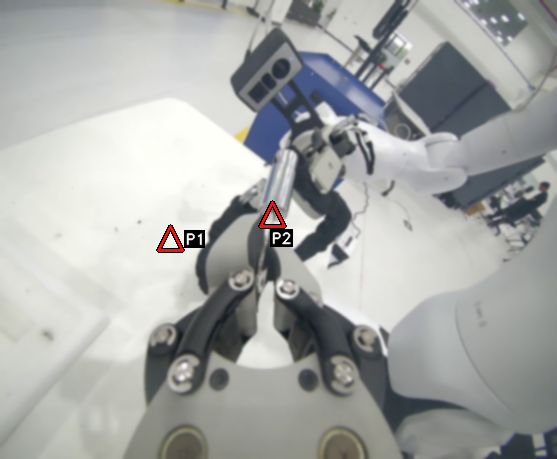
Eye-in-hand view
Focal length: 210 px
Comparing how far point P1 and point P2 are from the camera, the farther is point P1.
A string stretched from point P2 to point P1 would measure 27 centimetres.
